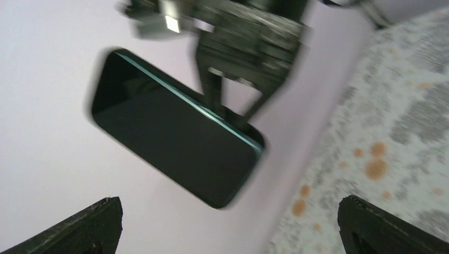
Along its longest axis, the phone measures 14.5cm.
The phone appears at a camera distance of 18.4cm.
